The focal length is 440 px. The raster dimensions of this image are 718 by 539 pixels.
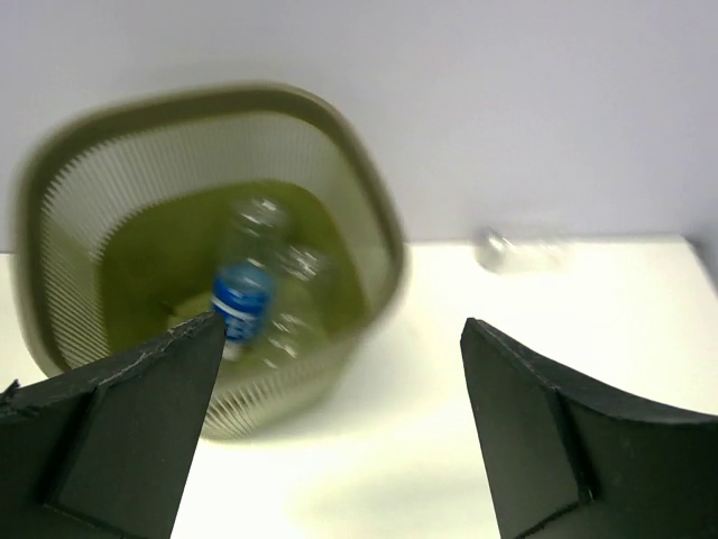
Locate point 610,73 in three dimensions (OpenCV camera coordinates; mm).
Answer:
(251, -199, 435)

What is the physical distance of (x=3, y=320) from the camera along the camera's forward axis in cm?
55.1

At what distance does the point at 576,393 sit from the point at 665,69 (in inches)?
19.66

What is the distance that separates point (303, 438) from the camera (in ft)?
1.729

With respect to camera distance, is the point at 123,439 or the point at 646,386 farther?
the point at 646,386

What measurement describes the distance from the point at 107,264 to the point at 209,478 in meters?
0.263

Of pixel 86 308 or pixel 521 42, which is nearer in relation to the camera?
pixel 86 308

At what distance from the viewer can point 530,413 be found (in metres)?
0.090

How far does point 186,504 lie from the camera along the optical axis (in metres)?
0.479

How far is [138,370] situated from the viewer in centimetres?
9.5

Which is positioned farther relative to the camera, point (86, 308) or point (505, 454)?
point (86, 308)

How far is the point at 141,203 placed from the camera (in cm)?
41.3

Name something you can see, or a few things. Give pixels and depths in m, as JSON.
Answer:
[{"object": "bin", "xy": [123, 191], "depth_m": 0.392}]

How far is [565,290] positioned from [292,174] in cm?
47.0

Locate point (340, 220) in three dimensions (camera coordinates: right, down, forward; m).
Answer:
(-0.018, -0.050, 0.418)

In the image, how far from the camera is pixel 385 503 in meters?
0.504

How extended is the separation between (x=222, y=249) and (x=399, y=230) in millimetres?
258

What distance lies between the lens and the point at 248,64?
0.390m
